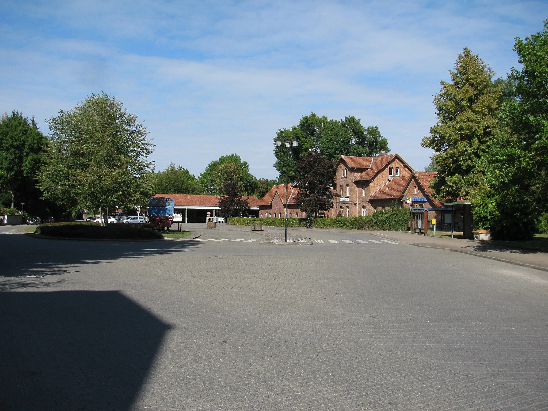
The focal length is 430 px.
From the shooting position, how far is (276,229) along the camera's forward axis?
180 ft

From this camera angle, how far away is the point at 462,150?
34.7 metres

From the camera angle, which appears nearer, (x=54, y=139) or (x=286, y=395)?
(x=286, y=395)

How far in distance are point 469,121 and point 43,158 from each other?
39.4m

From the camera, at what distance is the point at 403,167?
57.8 metres

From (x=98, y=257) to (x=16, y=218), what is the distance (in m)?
53.8

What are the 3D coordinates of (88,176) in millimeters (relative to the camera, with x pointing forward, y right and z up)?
(32844, -14144, 2216)

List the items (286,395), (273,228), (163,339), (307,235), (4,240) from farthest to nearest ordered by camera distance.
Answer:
1. (273,228)
2. (307,235)
3. (4,240)
4. (163,339)
5. (286,395)

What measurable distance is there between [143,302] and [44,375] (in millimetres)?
3944

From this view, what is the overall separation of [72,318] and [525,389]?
6591 mm

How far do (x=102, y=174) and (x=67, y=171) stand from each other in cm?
814

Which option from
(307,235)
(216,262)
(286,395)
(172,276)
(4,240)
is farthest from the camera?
(307,235)

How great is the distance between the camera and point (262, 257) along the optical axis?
60.0 feet

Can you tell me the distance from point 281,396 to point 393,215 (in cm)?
4123

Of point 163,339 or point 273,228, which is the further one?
point 273,228

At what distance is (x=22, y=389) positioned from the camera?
434 centimetres

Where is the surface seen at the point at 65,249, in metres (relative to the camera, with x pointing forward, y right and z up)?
(21.41, -10.38, -2.18)

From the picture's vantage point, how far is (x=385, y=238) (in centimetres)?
3428

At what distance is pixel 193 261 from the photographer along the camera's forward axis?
16.2m

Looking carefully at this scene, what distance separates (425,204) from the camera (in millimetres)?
47625

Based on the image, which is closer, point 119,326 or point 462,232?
point 119,326

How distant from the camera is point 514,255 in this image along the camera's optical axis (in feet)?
63.7

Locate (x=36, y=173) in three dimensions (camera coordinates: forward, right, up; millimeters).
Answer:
(52812, -29148, 3892)
